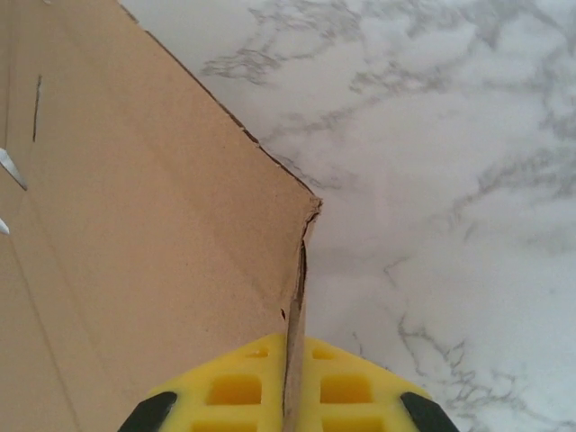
**Question:** If I'm looking through this camera, how far away is pixel (160,31)? No need to be exact. Write numbers in words.
**Answer:** twenty-eight centimetres

**Question:** From where the camera stands, is pixel (10,202) or pixel (436,286) closer?
**Answer:** pixel (436,286)

**Question:** depth check: pixel (375,196) vs pixel (508,190), which is farther
**Answer:** pixel (375,196)

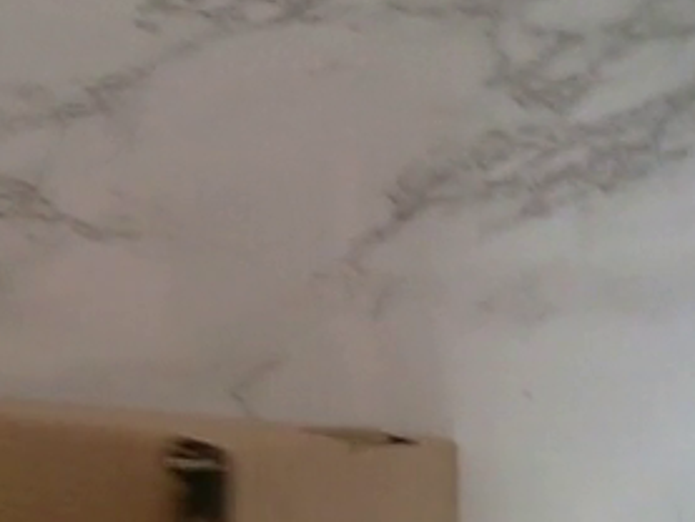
**Question:** If I'm looking through this camera, how far away is pixel (181,131)? No need to be exact. Write numbers in words.
**Answer:** twenty-six centimetres

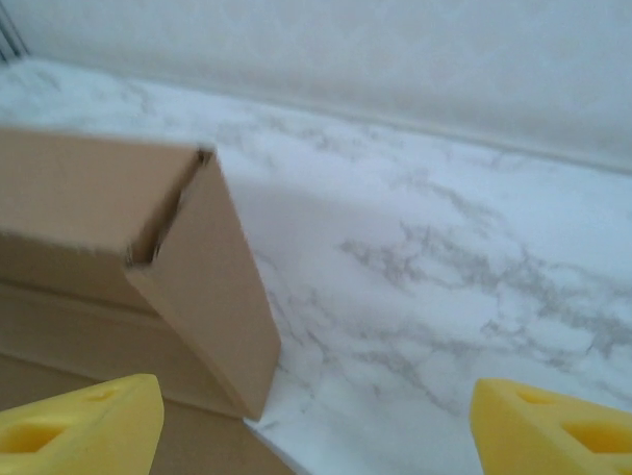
**Question:** If I'm looking through this camera, how far away is pixel (577,325)? No need to be exact. Write numbers in words.
**Answer:** twenty-six centimetres

